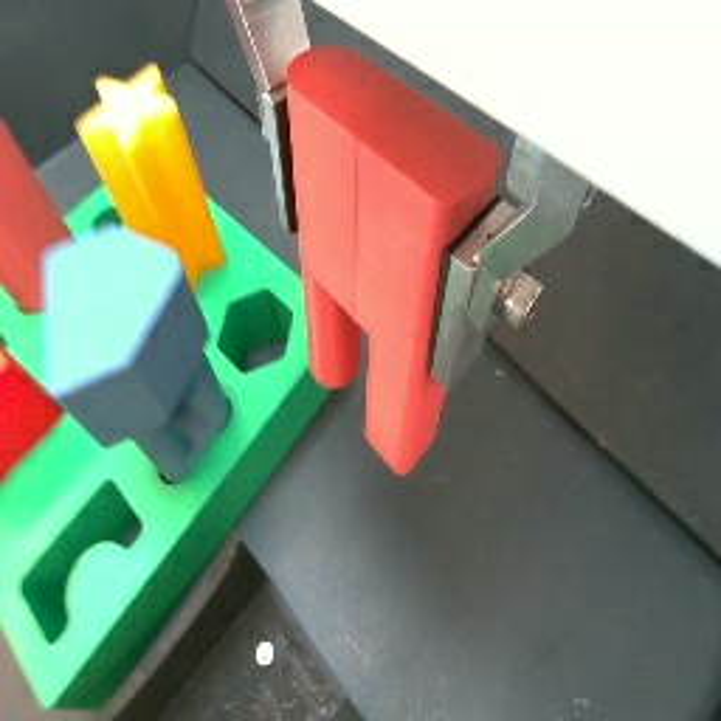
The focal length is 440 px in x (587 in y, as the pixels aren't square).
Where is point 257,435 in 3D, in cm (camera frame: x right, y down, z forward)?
(-5.9, 3.5, 27.2)

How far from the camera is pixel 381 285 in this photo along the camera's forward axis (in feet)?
0.419

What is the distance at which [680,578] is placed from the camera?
27.2 cm

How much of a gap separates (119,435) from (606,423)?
0.297m

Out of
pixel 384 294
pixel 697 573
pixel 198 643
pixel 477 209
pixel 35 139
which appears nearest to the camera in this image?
pixel 477 209

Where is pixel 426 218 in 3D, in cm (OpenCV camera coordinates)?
(1.7, -2.5, 10.1)

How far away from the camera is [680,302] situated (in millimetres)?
267

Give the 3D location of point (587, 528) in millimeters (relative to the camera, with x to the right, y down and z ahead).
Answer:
(155, 83, 287)

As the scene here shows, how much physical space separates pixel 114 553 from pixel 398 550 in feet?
0.559

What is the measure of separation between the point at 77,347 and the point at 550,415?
0.296 metres

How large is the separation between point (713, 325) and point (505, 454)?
13.6 centimetres

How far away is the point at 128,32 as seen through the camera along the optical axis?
0.465 metres

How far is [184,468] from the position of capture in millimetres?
257

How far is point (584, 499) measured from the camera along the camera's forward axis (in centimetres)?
29.5

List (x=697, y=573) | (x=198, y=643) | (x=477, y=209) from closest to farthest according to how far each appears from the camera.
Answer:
1. (x=477, y=209)
2. (x=198, y=643)
3. (x=697, y=573)

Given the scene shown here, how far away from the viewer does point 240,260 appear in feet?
1.073

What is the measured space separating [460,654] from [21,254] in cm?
34.0

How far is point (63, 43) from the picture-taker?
43.2cm

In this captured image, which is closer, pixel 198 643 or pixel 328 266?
pixel 328 266

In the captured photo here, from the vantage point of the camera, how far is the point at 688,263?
0.263 metres

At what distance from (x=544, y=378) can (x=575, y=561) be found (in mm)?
95

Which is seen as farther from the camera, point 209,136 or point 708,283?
point 209,136

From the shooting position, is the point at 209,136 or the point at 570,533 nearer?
the point at 570,533
